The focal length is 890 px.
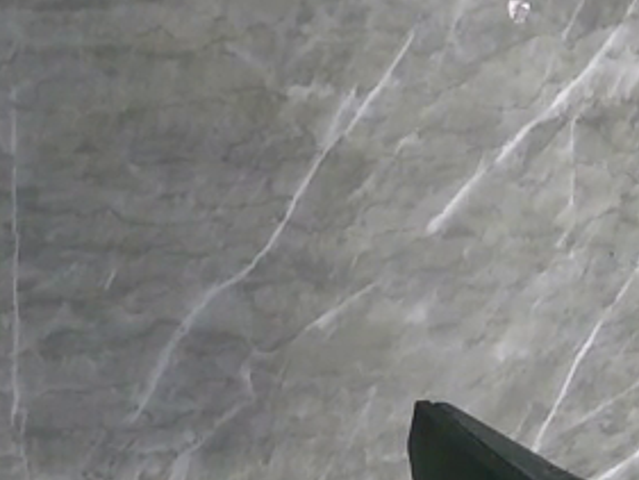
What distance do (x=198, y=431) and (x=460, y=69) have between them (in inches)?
5.05

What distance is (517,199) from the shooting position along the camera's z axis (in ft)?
0.93

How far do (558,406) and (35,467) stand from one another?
178mm

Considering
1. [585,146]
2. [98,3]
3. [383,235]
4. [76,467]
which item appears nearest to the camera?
[98,3]

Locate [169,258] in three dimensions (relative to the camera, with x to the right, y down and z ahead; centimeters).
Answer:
(-4.1, 0.5, 24.1)

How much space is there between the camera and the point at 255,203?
0.813ft

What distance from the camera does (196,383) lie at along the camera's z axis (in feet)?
0.84

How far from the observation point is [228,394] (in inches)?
10.24

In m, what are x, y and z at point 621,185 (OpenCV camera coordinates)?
(0.095, -0.017, 0.301)

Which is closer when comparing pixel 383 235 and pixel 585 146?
pixel 383 235

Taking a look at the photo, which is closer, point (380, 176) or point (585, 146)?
point (380, 176)

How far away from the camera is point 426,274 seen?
0.913 feet

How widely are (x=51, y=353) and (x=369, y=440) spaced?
10.8cm

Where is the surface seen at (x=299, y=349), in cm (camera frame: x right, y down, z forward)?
(-0.6, 3.3, 26.6)

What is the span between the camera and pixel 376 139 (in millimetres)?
259

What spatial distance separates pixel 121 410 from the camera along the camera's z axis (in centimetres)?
24.7

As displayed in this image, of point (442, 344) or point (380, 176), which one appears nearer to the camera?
point (380, 176)

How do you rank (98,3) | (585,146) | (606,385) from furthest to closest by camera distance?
(606,385), (585,146), (98,3)

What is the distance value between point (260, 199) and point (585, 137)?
107 mm

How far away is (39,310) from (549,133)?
160mm

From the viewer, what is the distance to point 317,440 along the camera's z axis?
0.28 m

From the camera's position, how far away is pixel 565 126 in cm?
28.5

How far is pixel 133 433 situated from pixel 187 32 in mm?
112
